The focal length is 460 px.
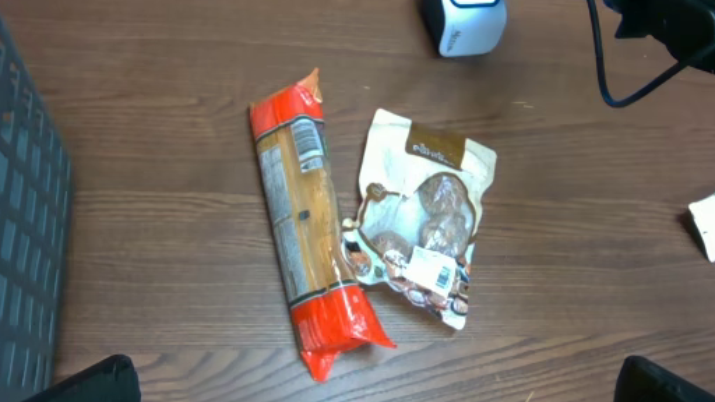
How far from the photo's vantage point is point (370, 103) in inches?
22.08

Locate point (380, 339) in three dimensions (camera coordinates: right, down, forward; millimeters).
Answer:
(20, 122, 394)

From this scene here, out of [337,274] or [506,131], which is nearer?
[337,274]

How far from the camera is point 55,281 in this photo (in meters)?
0.378

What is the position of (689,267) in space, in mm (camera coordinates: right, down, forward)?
(400, 80, 529)

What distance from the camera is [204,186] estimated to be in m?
0.478

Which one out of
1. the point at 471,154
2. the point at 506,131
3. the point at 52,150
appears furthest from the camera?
the point at 506,131

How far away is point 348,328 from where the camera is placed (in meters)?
0.383

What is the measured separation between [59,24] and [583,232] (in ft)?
2.162

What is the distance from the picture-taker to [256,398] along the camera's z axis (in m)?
0.396

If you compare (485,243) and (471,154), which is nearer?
(485,243)

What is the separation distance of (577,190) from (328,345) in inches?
14.46

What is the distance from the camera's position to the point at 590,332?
472mm

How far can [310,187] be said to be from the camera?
1.449 feet

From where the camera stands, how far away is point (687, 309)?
0.504 metres

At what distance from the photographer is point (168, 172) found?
0.478 m

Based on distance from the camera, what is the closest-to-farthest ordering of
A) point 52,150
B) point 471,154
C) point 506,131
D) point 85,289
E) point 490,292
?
point 52,150 < point 85,289 < point 490,292 < point 471,154 < point 506,131

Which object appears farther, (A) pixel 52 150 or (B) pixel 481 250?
(B) pixel 481 250

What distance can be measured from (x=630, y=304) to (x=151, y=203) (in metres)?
0.528

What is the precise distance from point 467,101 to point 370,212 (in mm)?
221

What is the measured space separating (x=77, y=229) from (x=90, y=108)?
142mm

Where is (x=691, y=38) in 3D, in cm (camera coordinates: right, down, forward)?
(23.2, -11.3, 31.0)

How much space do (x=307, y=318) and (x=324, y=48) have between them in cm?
35.4
